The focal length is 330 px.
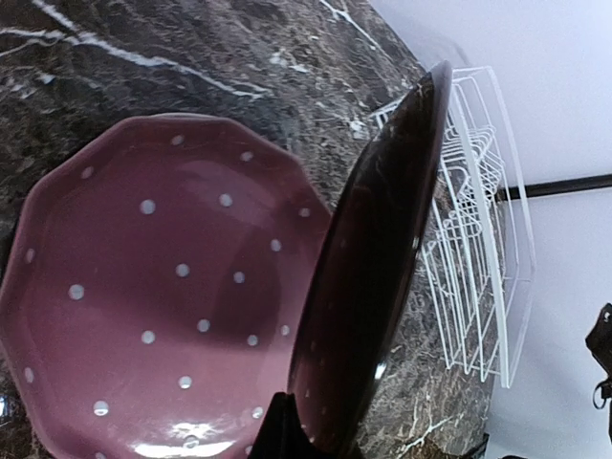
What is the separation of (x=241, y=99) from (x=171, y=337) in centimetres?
18.1

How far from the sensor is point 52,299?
0.102 m

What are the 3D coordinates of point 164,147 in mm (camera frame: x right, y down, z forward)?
(-62, -39, 142)

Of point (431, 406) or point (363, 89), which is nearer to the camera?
point (363, 89)

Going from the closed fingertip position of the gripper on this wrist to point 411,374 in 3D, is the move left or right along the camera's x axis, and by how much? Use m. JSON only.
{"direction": "right", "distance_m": 0.145}

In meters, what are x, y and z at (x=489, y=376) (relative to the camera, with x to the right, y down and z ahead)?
(0.466, 0.353, 0.651)

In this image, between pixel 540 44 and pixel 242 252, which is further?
pixel 540 44

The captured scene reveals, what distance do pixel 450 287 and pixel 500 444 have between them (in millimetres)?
619

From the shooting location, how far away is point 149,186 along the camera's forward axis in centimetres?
13.8

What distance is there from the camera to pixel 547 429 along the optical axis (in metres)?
0.575

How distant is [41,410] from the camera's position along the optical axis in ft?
0.285

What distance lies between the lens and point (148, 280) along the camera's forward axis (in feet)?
0.442

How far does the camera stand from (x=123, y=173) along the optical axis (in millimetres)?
129

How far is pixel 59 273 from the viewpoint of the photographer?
0.105 m

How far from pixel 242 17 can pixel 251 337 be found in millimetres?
256

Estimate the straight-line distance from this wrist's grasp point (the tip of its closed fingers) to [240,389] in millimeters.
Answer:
83

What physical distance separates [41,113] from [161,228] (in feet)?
0.354

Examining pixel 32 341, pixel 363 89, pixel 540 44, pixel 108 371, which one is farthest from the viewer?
pixel 540 44

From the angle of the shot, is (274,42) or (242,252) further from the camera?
(274,42)

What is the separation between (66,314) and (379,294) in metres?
0.119

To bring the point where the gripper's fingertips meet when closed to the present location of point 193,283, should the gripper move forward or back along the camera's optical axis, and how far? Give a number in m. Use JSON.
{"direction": "forward", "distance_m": 0.058}

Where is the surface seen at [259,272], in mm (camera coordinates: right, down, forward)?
(-21, 23, 178)

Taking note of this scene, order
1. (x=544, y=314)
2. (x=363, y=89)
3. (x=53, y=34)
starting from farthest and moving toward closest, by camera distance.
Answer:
(x=544, y=314) > (x=363, y=89) > (x=53, y=34)

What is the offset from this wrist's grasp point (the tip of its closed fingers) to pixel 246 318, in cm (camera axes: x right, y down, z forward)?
(-3.0, -0.7, 7.7)

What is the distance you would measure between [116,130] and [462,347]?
1.748 feet

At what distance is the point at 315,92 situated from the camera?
297 millimetres

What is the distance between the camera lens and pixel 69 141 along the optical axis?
0.153 meters
